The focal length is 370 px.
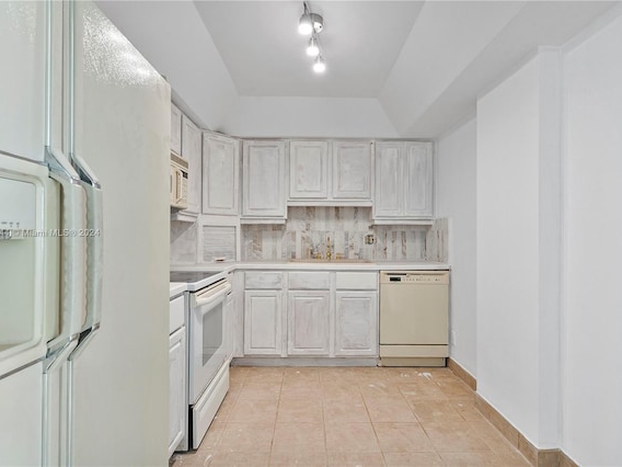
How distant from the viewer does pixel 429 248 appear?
395 centimetres

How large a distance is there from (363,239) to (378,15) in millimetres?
2258

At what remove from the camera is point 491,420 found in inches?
92.7

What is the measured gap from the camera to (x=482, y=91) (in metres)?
2.49

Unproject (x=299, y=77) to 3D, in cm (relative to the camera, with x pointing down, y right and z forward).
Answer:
(-133, -10, 318)

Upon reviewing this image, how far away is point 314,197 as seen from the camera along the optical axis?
3756 millimetres

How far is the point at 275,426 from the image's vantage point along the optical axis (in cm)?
232

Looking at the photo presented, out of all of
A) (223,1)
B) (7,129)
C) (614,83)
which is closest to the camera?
(7,129)

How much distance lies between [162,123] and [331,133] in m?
2.61

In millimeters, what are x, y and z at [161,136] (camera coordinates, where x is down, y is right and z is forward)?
(-317, -488, 1218)

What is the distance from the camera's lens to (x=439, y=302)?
3427 millimetres

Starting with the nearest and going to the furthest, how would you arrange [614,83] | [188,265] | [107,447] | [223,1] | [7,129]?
1. [7,129]
2. [107,447]
3. [614,83]
4. [223,1]
5. [188,265]

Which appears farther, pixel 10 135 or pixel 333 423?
pixel 333 423

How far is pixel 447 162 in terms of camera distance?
11.6 ft

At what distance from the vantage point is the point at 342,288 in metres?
3.45

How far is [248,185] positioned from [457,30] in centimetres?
230

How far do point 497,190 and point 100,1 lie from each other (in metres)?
2.34

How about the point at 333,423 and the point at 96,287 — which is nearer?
the point at 96,287

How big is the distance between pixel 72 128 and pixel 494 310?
7.78ft

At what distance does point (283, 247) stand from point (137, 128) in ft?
9.99

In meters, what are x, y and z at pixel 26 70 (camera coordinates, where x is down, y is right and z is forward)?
(-0.27, -0.48, 0.62)

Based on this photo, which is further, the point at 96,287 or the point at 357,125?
the point at 357,125

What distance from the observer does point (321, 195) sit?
376 cm
